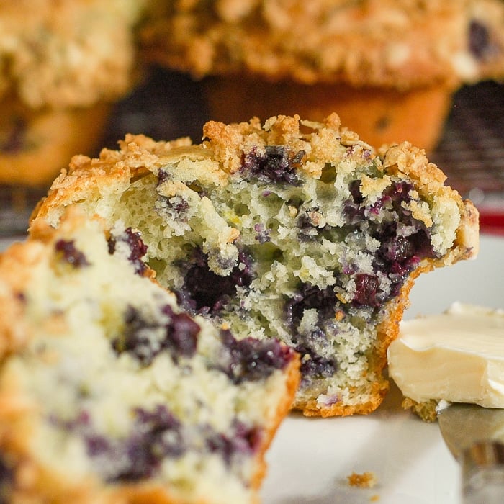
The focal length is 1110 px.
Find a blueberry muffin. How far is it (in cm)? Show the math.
Pixel: (284, 236)
Opposite edges: (72, 168), (471, 254)
Size in pixels = √((471 - 72)² + (254 - 168)²) = 408 px
Physical size ≈ 7.8 cm
Depth = focal length · physical size / size in pixels = 1110 · 7.8 / 408 = 21.2 cm
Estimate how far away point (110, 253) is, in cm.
18.7
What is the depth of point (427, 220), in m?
0.21
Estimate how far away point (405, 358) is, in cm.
21.8
